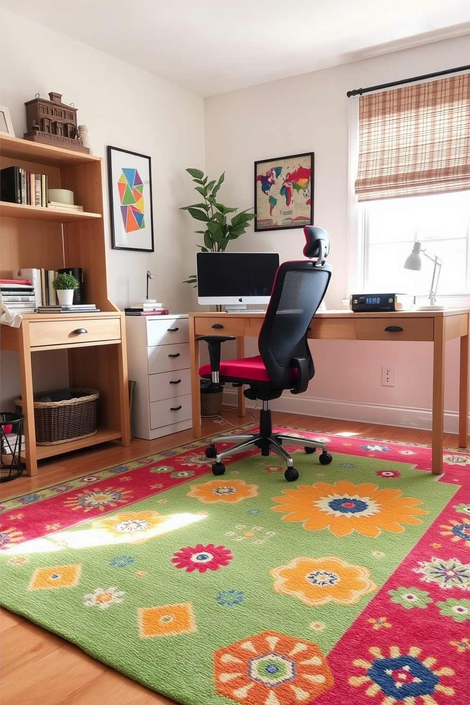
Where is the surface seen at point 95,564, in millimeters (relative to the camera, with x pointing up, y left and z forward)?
(-684, 450, 1785)

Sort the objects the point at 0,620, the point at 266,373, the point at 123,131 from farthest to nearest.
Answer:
the point at 123,131 → the point at 266,373 → the point at 0,620

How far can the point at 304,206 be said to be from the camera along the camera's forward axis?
3.95 metres

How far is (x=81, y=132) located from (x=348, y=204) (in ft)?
5.80

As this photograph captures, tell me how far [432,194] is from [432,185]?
2.0 inches

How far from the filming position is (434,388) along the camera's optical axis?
2.62 meters

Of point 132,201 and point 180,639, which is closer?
point 180,639

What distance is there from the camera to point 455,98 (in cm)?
329

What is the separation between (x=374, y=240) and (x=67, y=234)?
1982 mm

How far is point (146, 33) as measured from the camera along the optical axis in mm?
3307

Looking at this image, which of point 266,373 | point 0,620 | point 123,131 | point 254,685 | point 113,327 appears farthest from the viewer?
point 123,131

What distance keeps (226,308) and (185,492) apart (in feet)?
5.22

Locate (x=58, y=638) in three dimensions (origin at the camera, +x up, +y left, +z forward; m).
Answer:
(-0.74, 0.46, 1.43)

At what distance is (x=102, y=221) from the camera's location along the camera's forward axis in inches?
125

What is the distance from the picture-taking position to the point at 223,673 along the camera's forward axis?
1251 mm

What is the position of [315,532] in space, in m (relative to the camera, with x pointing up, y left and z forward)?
(-0.65, -0.29, 2.00)

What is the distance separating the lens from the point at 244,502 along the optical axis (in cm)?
230

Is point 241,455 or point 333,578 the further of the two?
point 241,455

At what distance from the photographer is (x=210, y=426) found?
3723 mm

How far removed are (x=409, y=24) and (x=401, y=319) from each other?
181cm

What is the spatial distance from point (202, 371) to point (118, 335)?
2.02ft

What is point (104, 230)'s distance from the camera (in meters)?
3.21

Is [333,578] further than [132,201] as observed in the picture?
No
